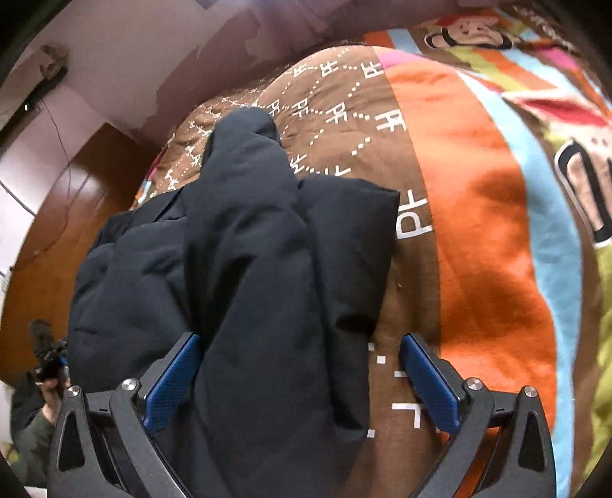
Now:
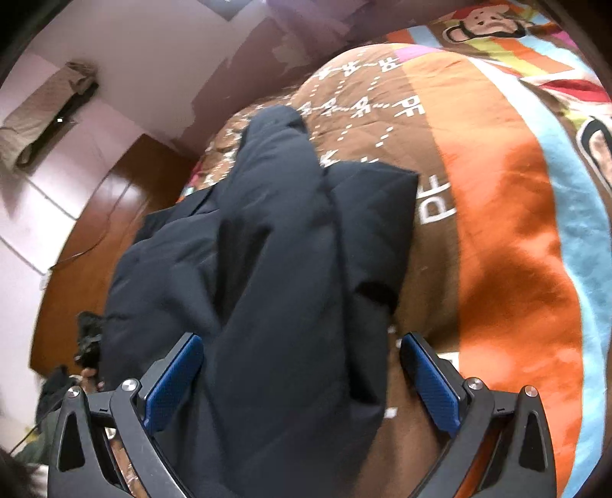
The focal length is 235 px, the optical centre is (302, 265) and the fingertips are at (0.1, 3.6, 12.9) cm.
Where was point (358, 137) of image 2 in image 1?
[332, 144]
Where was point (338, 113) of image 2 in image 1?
[311, 116]
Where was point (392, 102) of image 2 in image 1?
[373, 114]
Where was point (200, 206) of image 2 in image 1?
[166, 211]
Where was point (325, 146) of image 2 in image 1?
[294, 149]
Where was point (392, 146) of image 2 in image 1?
[368, 156]
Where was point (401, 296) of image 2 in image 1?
[380, 314]
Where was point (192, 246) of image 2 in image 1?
[161, 257]
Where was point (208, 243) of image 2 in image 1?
[177, 254]
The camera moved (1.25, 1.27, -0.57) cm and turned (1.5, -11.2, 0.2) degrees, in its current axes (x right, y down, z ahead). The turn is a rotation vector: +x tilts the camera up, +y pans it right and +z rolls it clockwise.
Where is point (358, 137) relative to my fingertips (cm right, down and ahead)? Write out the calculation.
Match in image 1: (332, 144)
Lens distortion: too large to triangulate
Depth ≈ 19.3 cm
Right of the camera ≈ 5.3 cm
Down from the camera ≈ -12.1 cm
Offset = (right, down, depth) − fingertips = (5.3, -12.1, 19.3) − (0.1, 3.6, 12.9) = (5.2, -15.7, 6.4) cm
Between the fingers? no
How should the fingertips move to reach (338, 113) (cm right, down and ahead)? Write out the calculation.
Match in image 1: (311, 116)
Lens distortion: too large to triangulate
Depth ≈ 23.9 cm
Right of the camera ≈ 4.3 cm
Down from the camera ≈ -18.3 cm
Offset = (right, down, depth) − fingertips = (4.3, -18.3, 23.9) − (0.1, 3.6, 12.9) = (4.2, -21.9, 11.0) cm
Between the fingers? no
